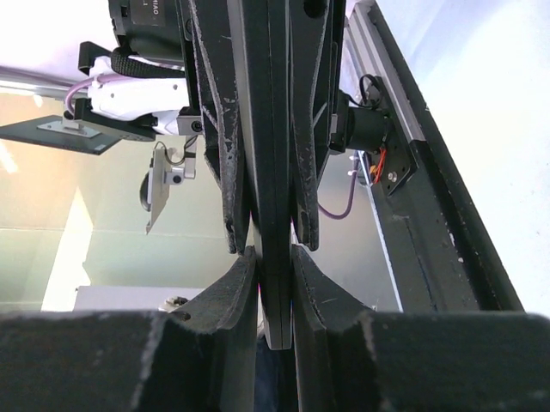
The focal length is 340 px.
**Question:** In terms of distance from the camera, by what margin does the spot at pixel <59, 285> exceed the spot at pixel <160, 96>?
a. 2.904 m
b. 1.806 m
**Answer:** b

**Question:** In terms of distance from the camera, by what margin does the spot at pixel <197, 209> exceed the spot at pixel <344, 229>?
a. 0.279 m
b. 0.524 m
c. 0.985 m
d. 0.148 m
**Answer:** c

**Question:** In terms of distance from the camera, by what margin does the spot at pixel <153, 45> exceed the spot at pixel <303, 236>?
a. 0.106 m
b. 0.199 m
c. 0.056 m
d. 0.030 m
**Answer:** a

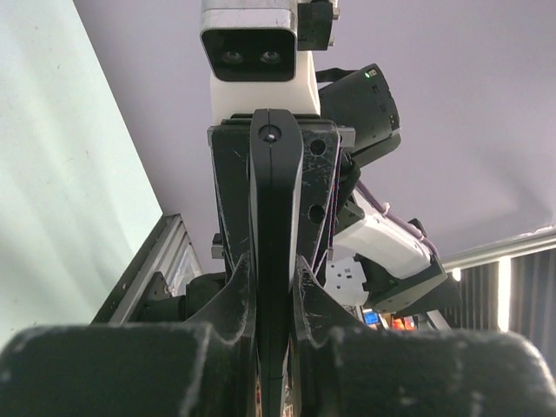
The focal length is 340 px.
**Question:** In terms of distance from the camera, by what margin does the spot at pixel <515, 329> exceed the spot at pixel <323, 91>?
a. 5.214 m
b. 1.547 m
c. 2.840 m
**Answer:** c

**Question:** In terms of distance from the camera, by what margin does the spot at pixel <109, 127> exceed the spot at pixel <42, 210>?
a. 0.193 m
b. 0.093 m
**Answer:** a

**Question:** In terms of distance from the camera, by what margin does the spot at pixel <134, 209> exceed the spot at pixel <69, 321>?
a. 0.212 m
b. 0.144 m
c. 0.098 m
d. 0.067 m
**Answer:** a

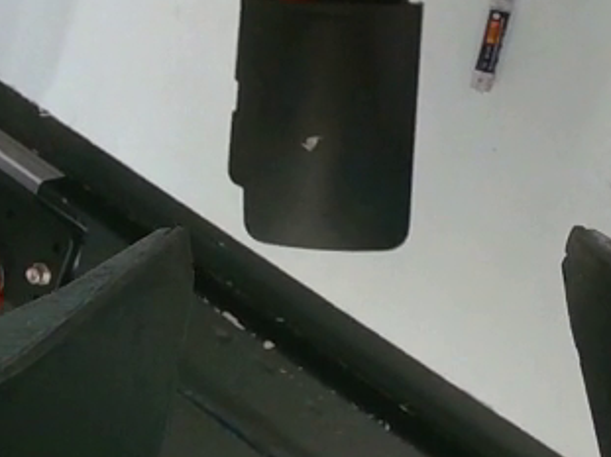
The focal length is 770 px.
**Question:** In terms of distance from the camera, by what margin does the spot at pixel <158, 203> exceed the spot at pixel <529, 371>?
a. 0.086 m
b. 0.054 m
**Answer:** a

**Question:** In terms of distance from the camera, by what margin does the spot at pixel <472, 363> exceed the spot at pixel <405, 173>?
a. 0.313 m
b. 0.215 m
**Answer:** b

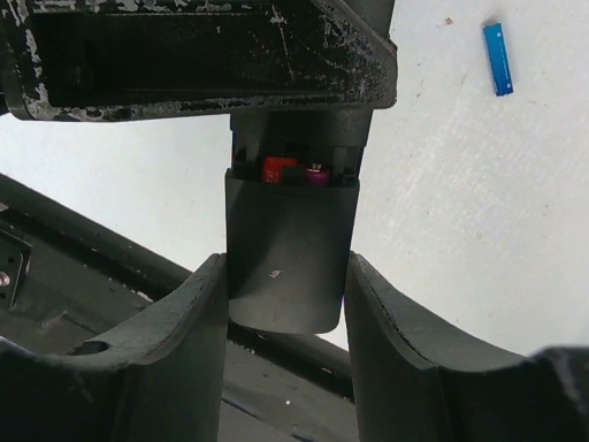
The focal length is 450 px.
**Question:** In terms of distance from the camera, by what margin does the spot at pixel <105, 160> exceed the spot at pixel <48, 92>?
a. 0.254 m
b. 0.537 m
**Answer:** a

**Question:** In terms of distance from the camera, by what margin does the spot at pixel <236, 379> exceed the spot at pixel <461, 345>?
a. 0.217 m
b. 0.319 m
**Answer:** b

